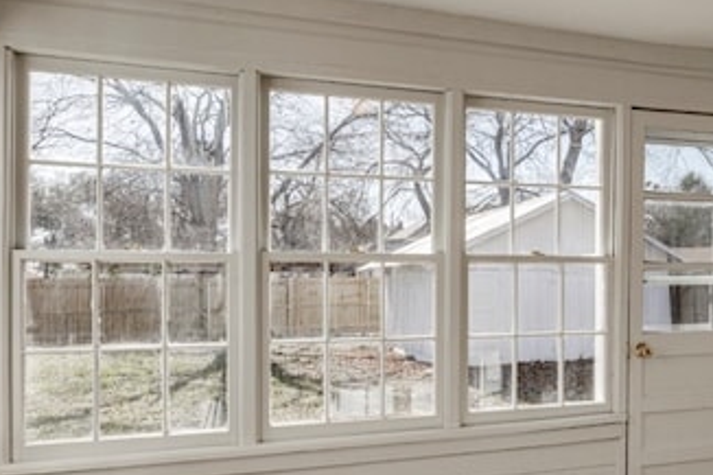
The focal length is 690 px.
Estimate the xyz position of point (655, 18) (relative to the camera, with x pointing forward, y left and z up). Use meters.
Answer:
(2.88, -1.30, 0.96)

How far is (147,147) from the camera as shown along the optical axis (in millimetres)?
2847

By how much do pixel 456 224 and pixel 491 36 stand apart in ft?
2.76

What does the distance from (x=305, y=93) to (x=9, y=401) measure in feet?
5.16

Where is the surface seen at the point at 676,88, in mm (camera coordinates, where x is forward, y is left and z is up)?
(3164, -1555, 731)

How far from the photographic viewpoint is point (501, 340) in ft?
10.0

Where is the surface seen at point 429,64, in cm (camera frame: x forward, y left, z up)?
(299, -33, 74)

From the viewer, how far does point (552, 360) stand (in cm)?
308

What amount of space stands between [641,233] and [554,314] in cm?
59

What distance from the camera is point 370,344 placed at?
9.69 ft

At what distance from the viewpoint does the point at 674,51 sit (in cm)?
316

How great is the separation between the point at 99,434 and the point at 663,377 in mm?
2454

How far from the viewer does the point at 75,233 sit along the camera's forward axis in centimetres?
280

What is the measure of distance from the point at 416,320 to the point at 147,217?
1.13 meters

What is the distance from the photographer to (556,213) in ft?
10.3

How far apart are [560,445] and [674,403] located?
2.12ft

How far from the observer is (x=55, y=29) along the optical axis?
2.76m

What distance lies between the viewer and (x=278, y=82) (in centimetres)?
295
